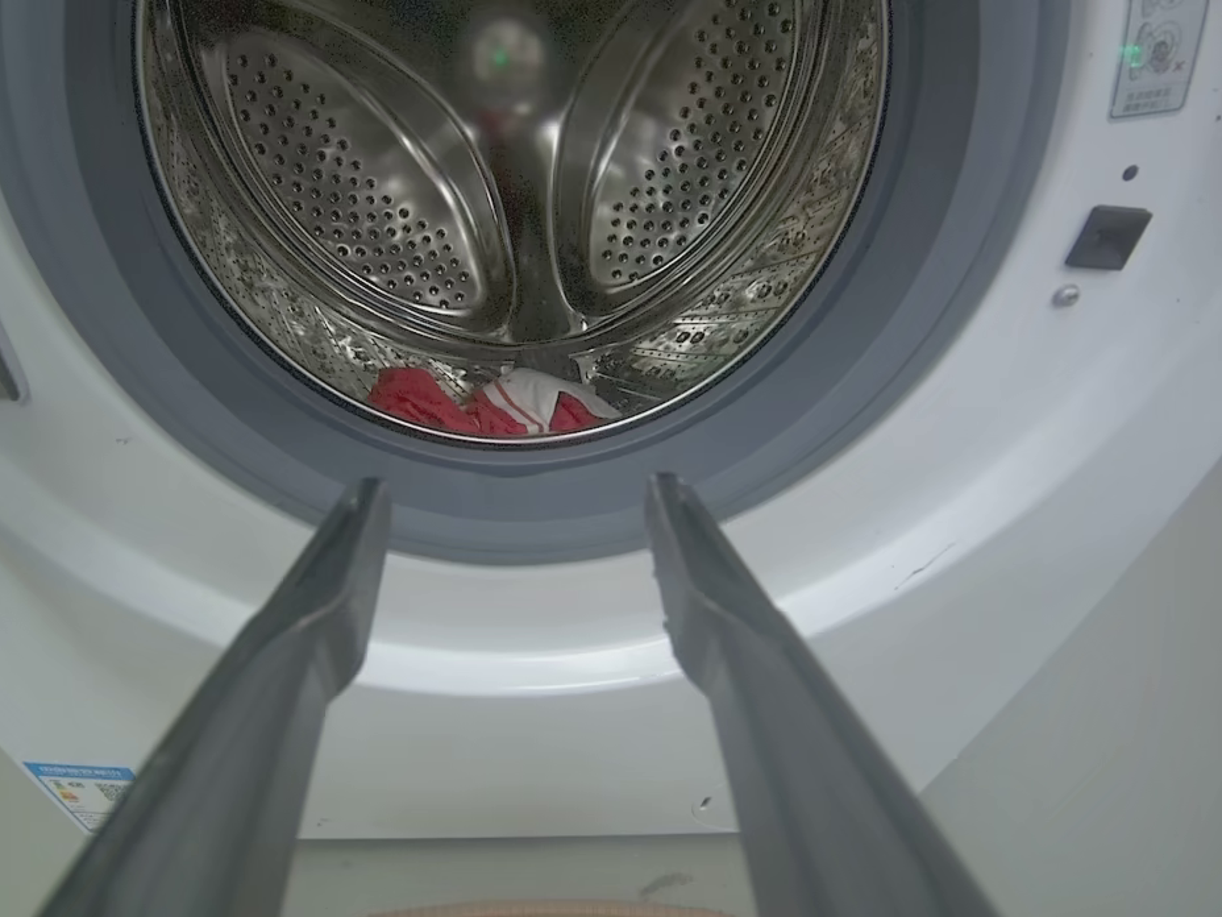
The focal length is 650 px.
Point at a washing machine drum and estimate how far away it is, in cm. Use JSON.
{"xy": [393, 212], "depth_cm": 58.5}
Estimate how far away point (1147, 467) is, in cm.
26.2
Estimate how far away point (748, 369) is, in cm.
31.8
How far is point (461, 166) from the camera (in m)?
0.56
